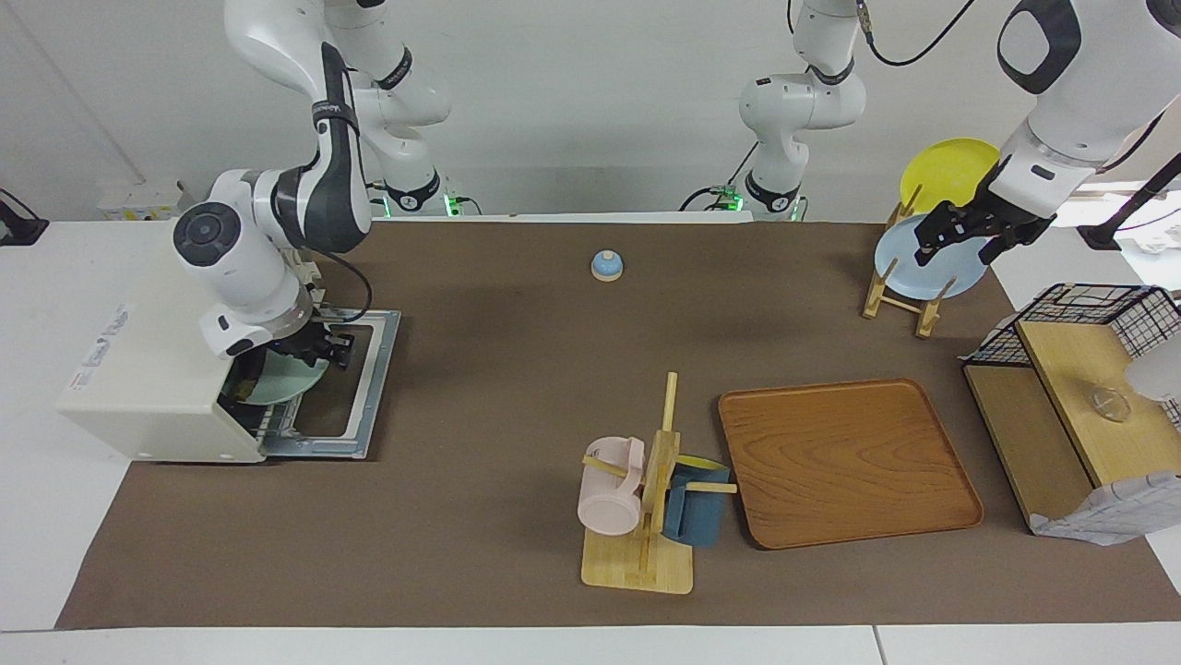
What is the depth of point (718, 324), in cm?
109.3
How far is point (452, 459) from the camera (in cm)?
92.3
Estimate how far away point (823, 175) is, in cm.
194.6
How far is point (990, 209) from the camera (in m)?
0.656
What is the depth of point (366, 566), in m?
0.826
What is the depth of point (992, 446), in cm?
95.2
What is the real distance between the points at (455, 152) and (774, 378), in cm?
128.9
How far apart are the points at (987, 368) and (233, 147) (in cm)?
207.1
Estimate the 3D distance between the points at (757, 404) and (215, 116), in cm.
173.5
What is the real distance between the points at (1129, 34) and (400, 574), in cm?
101.0
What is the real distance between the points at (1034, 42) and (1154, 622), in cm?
82.7
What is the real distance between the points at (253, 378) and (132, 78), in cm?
127.4
